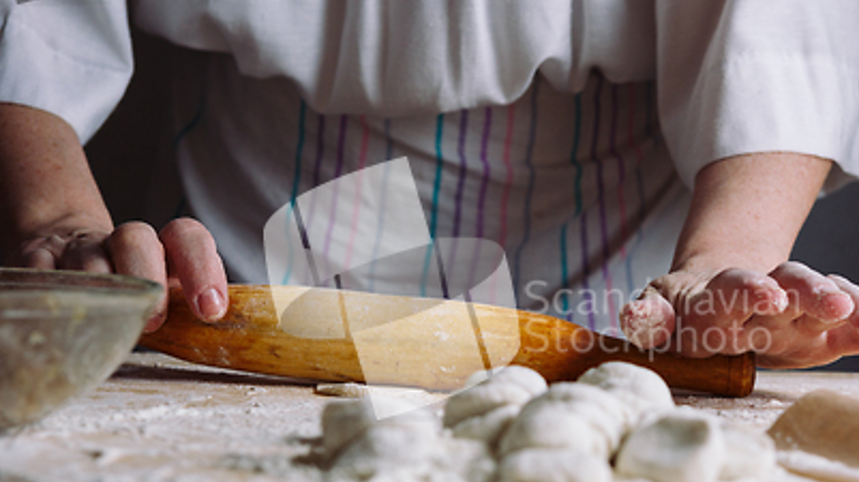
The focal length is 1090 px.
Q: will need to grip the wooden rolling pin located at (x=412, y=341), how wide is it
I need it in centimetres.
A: Roughly 5.5 centimetres
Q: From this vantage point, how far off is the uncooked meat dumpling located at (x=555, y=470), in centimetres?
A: Roughly 44.5 centimetres
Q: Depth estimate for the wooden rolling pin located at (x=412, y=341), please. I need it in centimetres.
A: Roughly 69.0 centimetres
